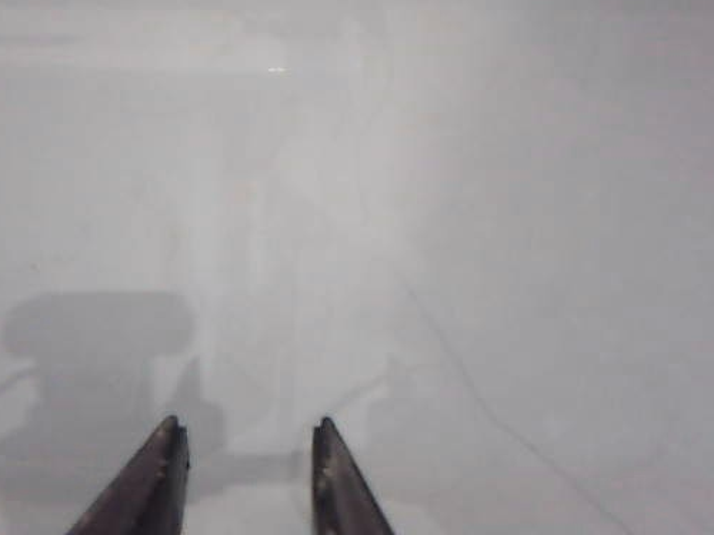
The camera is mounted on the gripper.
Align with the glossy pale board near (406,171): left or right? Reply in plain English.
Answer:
Right for the glossy pale board near (406,171).
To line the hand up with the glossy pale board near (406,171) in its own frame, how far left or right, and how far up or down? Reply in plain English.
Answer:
The gripper should go 42mm right and 39mm down.
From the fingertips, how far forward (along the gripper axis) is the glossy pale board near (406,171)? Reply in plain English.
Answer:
150mm forward.
